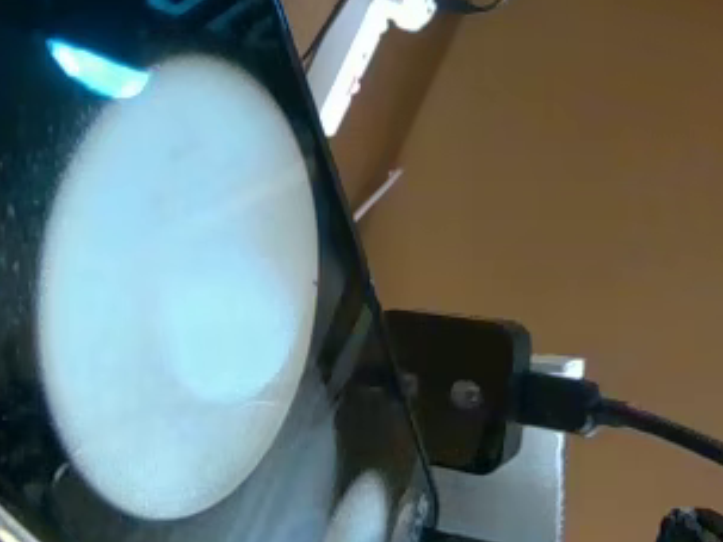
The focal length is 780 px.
Query: In this image, which is closer: pixel (588, 390) or pixel (120, 206)?
Result: pixel (120, 206)
Query: Check which of pixel (616, 445) and pixel (311, 22) is farther from the camera.
Result: pixel (616, 445)
Query: Estimate the distance between the camera and pixel (366, 321). (in centimetres)
Result: 13.7 centimetres
Query: Work out how far pixel (454, 280) is from the camera's viewpoint. (in centimetres)
Result: 96.2 centimetres
Query: Camera-to-pixel (230, 254) range? (in centimetres)
Result: 9.7 centimetres
Query: Measure pixel (120, 206) to pixel (230, 254), straight line. (in centimetres)
Result: 2.0 centimetres
